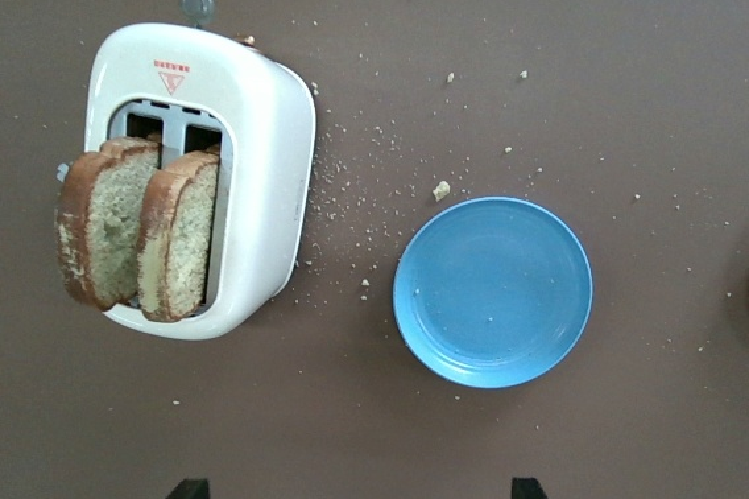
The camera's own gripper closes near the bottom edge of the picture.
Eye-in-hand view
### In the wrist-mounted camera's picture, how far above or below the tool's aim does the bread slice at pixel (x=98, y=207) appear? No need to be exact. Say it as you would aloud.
Up: ten centimetres

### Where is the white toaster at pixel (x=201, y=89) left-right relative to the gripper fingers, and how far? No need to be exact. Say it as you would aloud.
Left: twelve centimetres

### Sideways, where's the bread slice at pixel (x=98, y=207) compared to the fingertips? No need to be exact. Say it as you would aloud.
Left: seventeen centimetres

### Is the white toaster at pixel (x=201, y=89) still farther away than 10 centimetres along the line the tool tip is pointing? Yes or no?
Yes

